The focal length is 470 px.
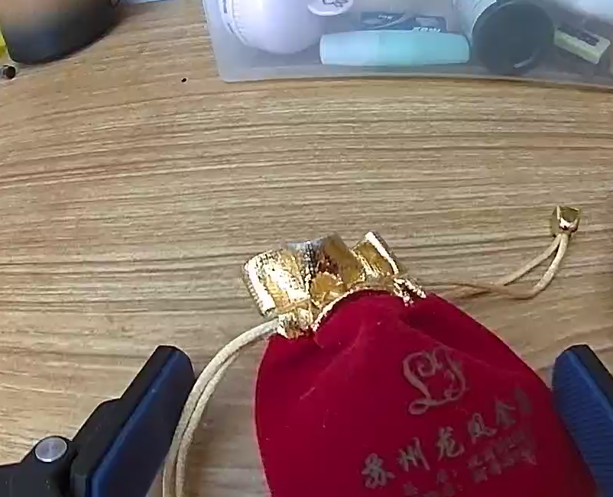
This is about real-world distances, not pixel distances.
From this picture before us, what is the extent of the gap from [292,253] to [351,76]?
0.13 metres

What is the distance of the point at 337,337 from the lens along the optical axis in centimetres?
10.2

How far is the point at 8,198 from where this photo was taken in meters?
0.18

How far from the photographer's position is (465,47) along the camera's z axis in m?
0.19

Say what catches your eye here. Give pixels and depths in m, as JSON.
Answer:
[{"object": "red velvet pouch", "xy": [413, 454], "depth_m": 0.085}, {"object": "wooden desk", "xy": [146, 202], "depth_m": 0.169}]

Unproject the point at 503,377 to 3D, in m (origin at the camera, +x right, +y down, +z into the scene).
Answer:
(0.042, 0.029, 0.094)

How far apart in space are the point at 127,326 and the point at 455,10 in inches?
6.95

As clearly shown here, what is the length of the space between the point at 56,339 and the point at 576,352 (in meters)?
0.15

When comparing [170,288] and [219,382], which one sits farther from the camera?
[170,288]

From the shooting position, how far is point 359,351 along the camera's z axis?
95 millimetres

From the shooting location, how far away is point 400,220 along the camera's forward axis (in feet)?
0.51

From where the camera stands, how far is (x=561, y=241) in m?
0.14

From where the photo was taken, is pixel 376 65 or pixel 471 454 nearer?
pixel 471 454

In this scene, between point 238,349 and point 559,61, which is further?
point 559,61

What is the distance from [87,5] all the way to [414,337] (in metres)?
0.28

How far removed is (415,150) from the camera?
0.578 feet

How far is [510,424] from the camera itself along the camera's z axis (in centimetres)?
8.8

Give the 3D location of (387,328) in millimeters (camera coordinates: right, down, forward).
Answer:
(17, 17, 96)
